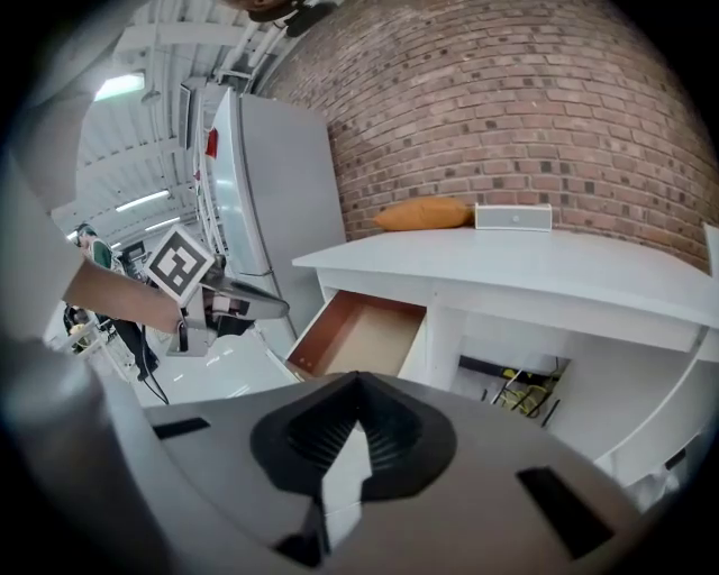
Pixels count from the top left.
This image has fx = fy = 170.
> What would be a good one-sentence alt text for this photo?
A fisheye view from a robot gripper shows a white desk with an open drawer in front of a brick wall.
> From the camera, how far is the spot at (270, 213) in m? Round it.
About 0.62 m
> Determine whether the drawer at (361, 336) is positioned at a distance of less than 0.7 m from the camera. Return a boolean.
True
> what depth is the spot at pixel (370, 404) at
Report lengths in m. Round it.
About 0.09 m
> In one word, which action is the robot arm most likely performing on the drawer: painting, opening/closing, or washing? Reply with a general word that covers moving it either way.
Sliding
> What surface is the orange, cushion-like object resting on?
It is resting on a white desktop.
> Out of the spot at pixel (237, 365) and the spot at pixel (344, 384), which is closer in?
The spot at pixel (344, 384)
